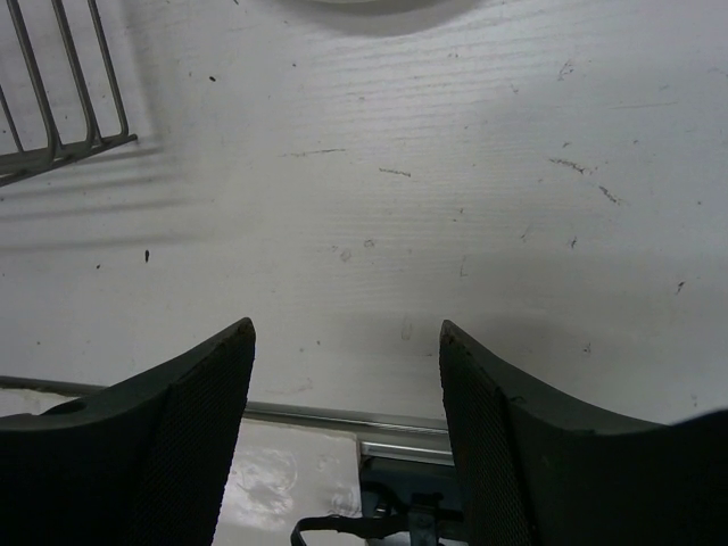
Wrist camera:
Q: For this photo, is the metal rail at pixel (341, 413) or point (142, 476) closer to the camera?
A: Point (142, 476).
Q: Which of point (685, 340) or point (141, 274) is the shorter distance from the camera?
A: Point (685, 340).
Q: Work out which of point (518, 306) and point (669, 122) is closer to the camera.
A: Point (669, 122).
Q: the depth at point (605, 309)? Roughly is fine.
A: 21cm.
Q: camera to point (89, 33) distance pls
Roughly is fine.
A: 24cm.
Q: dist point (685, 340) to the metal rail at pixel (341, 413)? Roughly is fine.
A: 19cm.
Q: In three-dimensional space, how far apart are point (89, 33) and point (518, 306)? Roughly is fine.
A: 28cm.
